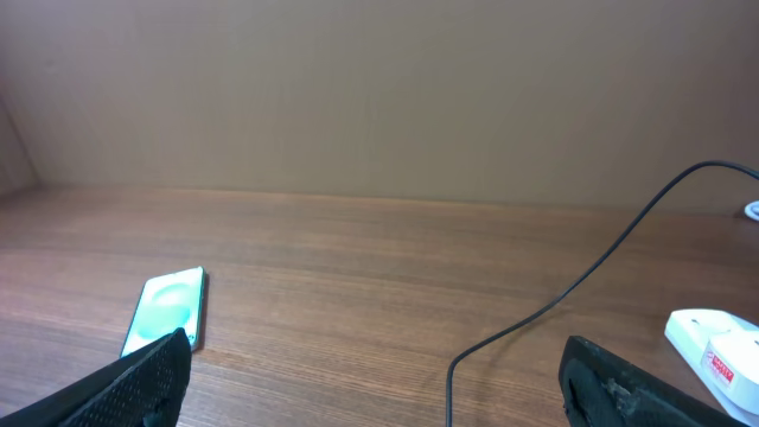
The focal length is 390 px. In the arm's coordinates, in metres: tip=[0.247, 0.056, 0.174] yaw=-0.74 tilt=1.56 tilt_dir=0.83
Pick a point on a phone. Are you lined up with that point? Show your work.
Phone: pixel (170, 304)
Spot straight below the gripper: below the image
Offset right in the image ≈ -0.234 m
Offset up in the image ≈ 0.259 m
Image right, in the arm's axes = (cos(yaw), sin(yaw)) = (cos(-0.74), sin(-0.74)) = (0.738, -0.674)
Image up, in the arm's axes = (-sin(yaw), cos(yaw)) = (0.674, 0.738)
Move = offset right * image right + offset up * image up = -0.234 * (0.738, -0.674) + 0.259 * (0.674, 0.738) = (0.002, 0.349) m
Goal = tip + move = (0.247, 0.056) + (0.002, 0.349) = (0.249, 0.405) m
Length of the move = sqrt(0.002^2 + 0.349^2) = 0.349 m
Lined up (within 0.02 m)? 0.349 >= 0.02, so no
